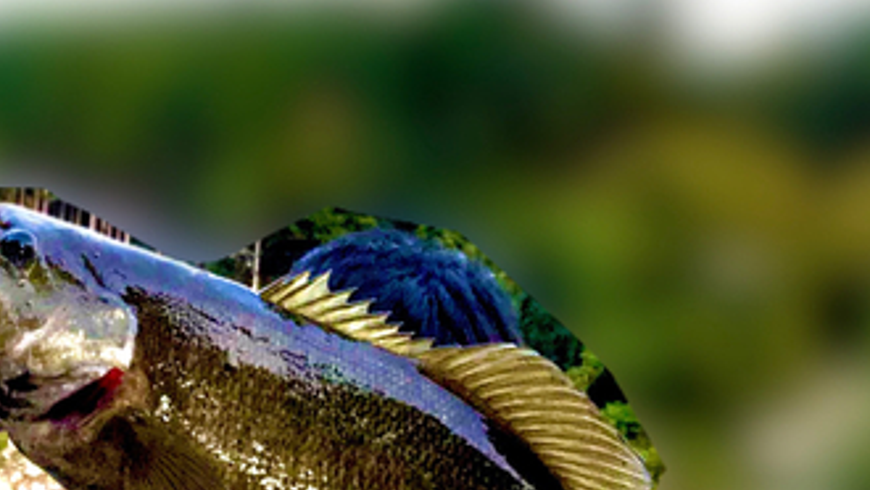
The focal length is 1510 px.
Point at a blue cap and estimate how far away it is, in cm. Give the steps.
Location: (417, 285)
Edges: (315, 248), (520, 330)
Apparent size = √((520 - 315)² + (330 - 248)²) = 221 px
Physical size ≈ 16.0 cm
Distance from the camera = focal length · physical size / apparent size = 1510 · 16.0 / 221 = 109.3 cm
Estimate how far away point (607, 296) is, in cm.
105.2
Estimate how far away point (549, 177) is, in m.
1.074
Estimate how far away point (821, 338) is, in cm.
106.9
